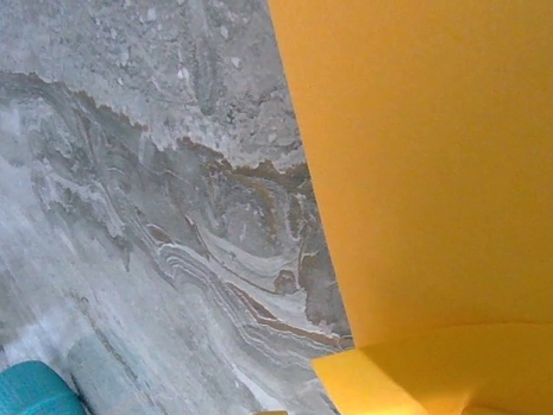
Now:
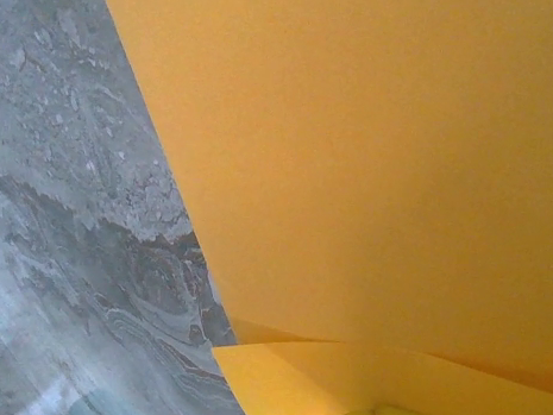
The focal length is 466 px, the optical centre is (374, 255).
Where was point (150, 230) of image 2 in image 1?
[253, 154]
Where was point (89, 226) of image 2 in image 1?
[162, 146]
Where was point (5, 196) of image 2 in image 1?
[49, 106]
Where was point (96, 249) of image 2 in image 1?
[165, 173]
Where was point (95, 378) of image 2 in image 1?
[123, 318]
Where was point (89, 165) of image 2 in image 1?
[182, 73]
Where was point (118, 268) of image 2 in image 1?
[191, 197]
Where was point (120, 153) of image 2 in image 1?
[234, 60]
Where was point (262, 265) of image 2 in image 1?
[419, 207]
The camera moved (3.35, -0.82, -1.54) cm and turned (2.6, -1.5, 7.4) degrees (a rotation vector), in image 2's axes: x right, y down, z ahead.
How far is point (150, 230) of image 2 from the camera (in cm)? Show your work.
In image 1: (253, 154)
Lens distortion: small
Corrected for the turn = (253, 154) rotated by (-2.6, 1.5, -7.4) degrees = (256, 192)
Shift in x = 256 - 150 = 106 px
Pixels from centre = 256 - 374 = -118 px
Depth = (focal length * move right - pixels from centre * move ahead) / shift = (466 * 3.35 - (-118) * (-1.54)) / 106 = (1561.1 - 181.72) / 106 = 1379.38 / 106 = 13.0 cm
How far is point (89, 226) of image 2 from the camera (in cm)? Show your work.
In image 1: (162, 146)
Lens distortion: small
Corrected for the turn = (162, 146) rotated by (-2.6, 1.5, -7.4) degrees = (168, 196)
Shift in x = 168 - 89 = 79 px
Pixels from centre = 168 - 374 = -206 px
Depth = (focal length * move right - pixels from centre * move ahead) / shift = (466 * 3.35 - (-206) * (-1.54)) / 79 = (1561.1 - 317.24) / 79 = 1243.86 / 79 = 15.7 cm
